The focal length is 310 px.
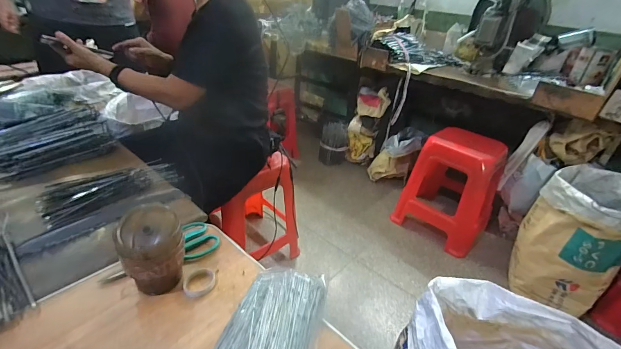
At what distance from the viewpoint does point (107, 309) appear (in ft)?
1.469

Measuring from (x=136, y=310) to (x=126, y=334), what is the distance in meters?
0.037

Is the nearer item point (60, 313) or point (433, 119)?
point (60, 313)

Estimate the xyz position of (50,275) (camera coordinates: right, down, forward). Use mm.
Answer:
(-403, 157, 482)

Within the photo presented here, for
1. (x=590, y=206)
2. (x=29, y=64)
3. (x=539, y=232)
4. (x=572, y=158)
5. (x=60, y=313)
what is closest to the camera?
(x=60, y=313)

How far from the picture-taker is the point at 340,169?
2.126 meters

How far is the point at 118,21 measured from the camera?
159.3 centimetres

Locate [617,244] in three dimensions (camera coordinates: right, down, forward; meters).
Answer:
(1.023, 0.232, 1.032)

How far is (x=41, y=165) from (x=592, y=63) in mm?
2189

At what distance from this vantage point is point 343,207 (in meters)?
1.749

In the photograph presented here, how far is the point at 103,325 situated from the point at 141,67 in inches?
31.60

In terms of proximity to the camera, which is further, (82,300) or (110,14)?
(110,14)

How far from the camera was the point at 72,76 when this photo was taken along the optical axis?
1520 millimetres

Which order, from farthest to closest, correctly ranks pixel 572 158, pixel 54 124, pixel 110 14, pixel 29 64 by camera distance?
1. pixel 29 64
2. pixel 110 14
3. pixel 572 158
4. pixel 54 124

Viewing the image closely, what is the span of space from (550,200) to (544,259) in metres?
0.223

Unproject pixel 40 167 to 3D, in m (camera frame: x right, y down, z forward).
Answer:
(-0.618, -0.016, 0.710)

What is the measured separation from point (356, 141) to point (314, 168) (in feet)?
1.131

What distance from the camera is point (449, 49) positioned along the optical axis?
1.949 m

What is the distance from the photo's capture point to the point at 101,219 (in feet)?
1.916

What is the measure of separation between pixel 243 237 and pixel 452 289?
2.453 ft

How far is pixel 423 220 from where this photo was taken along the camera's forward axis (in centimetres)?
155.5

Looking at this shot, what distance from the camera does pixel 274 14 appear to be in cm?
246.7

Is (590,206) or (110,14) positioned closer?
(590,206)
